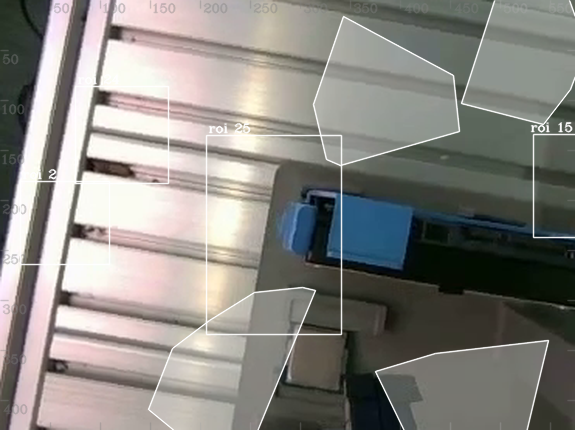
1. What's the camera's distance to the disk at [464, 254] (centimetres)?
20.7
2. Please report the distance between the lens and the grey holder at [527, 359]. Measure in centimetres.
30.2
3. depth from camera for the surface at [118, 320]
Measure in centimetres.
37.5
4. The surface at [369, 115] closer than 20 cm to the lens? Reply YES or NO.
NO
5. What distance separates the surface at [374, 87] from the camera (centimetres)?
36.0
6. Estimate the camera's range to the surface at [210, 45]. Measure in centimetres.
36.7
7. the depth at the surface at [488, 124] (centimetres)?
35.7
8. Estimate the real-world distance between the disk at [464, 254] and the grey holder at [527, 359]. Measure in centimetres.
12.6
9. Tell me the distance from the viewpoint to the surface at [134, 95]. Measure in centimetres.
36.9
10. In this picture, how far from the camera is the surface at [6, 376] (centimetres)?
38.0
